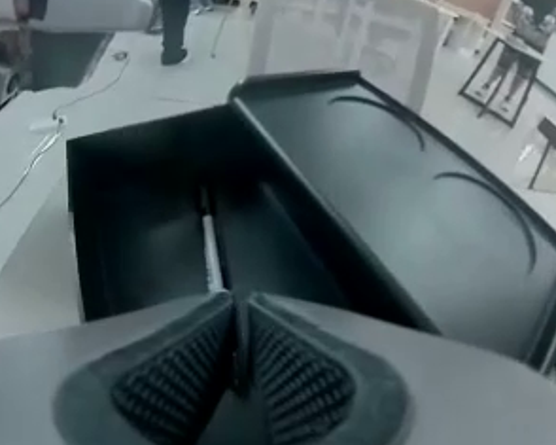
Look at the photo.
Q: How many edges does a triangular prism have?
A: A triangular prism has nine edges.
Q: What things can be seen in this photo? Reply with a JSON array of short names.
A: ["gripper fingers", "dark box", "box lid", "pen-like object", "white cable", "people", "floor"]
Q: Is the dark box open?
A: Yes, the dark box is open.
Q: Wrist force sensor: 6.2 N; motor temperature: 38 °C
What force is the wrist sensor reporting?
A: The wrist sensor is reporting a force of 6.2 N.
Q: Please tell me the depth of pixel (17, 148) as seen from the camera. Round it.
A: ~112 cm.
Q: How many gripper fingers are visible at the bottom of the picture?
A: There are two gripper fingers visible.
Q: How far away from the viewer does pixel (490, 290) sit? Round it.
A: ~13 cm.
